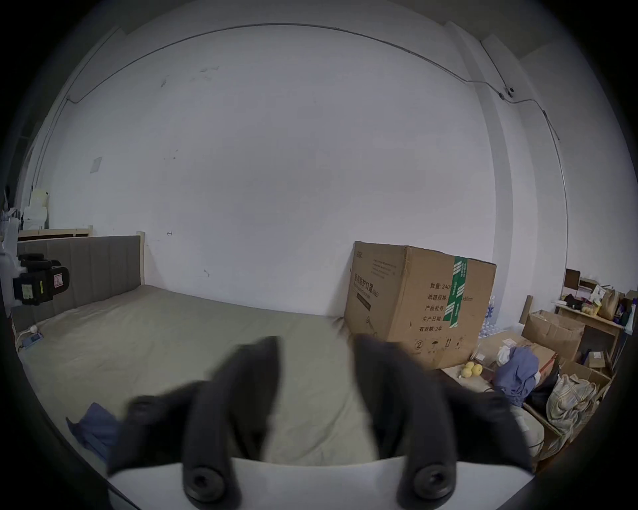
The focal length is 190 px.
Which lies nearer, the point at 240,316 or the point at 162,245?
the point at 240,316

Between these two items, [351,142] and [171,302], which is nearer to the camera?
[171,302]

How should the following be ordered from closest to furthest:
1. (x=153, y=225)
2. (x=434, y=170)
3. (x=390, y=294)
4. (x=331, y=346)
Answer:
(x=390, y=294) → (x=331, y=346) → (x=153, y=225) → (x=434, y=170)

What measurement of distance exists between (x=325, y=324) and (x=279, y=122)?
1326 mm

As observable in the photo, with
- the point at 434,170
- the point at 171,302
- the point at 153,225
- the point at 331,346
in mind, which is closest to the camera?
the point at 331,346

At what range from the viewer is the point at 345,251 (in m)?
1.178

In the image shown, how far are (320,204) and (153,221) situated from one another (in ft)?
4.002

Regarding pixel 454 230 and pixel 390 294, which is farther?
pixel 454 230

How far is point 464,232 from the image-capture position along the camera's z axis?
4.142 feet

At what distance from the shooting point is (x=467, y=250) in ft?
4.216

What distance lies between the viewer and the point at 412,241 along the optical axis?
121.9 cm

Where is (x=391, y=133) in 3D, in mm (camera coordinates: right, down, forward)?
(524, -882, 1121)

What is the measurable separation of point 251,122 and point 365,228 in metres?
1.060

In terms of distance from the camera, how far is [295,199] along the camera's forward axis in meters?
1.116

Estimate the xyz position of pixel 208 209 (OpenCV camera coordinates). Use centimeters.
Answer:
(-71.4, -29.9, 106.3)

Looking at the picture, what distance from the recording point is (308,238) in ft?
3.766

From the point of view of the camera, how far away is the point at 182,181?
1.018 metres

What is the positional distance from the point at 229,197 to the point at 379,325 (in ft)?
3.600

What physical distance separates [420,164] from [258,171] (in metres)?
1.146

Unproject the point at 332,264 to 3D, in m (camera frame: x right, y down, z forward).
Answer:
(0.085, 0.055, 1.178)

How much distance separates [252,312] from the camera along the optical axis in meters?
1.039

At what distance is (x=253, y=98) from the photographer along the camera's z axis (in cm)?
100.3

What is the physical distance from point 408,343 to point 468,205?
4.450 ft
